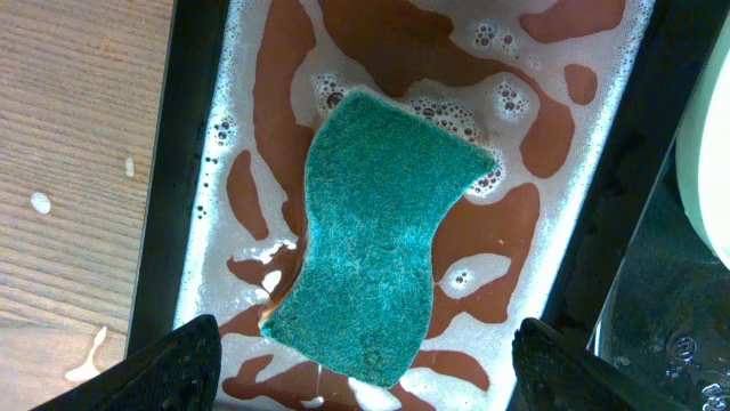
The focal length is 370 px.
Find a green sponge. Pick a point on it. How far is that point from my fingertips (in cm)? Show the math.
Where the fingertips would meet: pixel (365, 337), depth: about 9.5 cm
Green sponge: pixel (382, 239), depth: about 15.7 cm
Ahead = object depth - fingertip depth = 15.7 - 9.5 = 6.2 cm
Right of the fingertips: about 0.7 cm
Down from the fingertips: about -2.0 cm
Distance = sqrt(ahead^2 + right^2 + down^2) = sqrt(6.2^2 + 0.7^2 + (-2.0)^2) = 6.6 cm
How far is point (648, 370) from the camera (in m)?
0.20
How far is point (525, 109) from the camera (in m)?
0.17
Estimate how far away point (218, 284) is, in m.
0.18
